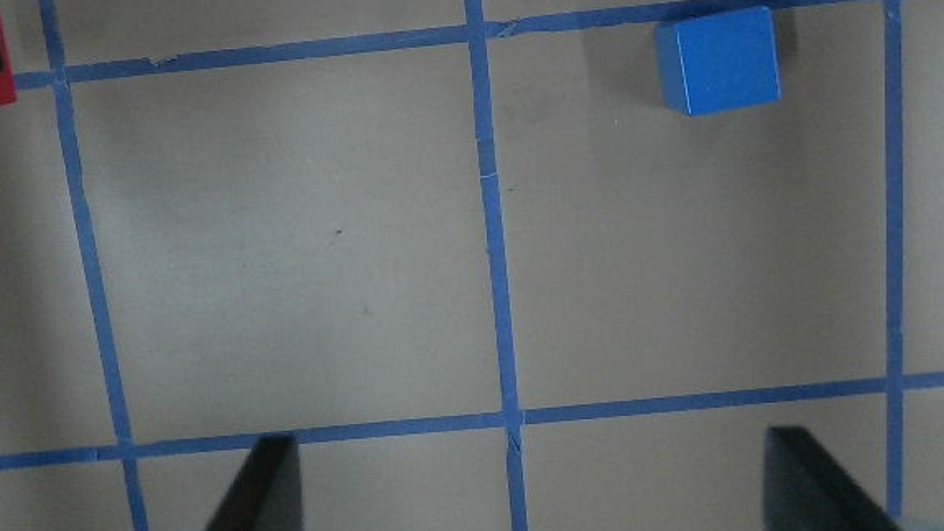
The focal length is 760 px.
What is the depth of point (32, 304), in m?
0.47
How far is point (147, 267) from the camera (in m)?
0.46
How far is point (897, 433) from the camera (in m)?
0.48
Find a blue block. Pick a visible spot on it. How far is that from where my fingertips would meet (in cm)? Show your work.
Where the fingertips would meet: pixel (528, 453), depth ≈ 16.0 cm
Blue block: pixel (717, 58), depth ≈ 39.0 cm
Forward = object depth - fingertip depth = 39.0 - 16.0 = 23.0 cm
Right of the fingertips ≈ 11.3 cm
Down from the fingertips ≈ -11.6 cm
Distance = √(forward² + right² + down²) = √(23.0² + 11.3² + (-11.6)²) = 28.1 cm
